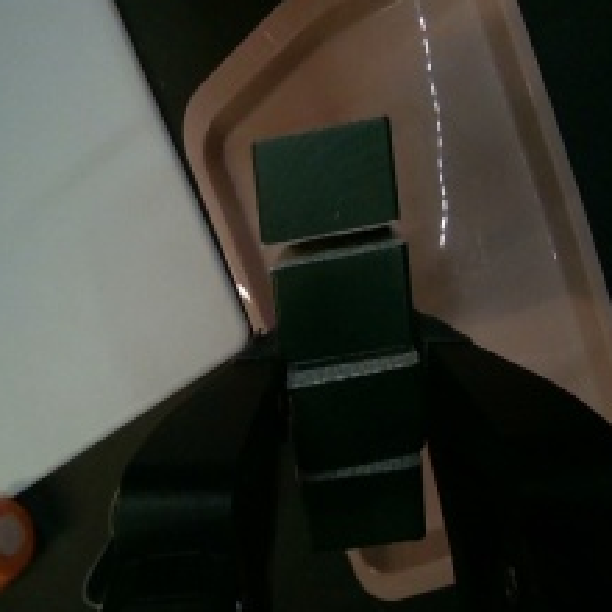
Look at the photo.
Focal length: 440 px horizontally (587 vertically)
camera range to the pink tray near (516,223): 199 mm
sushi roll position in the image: sushi roll not found
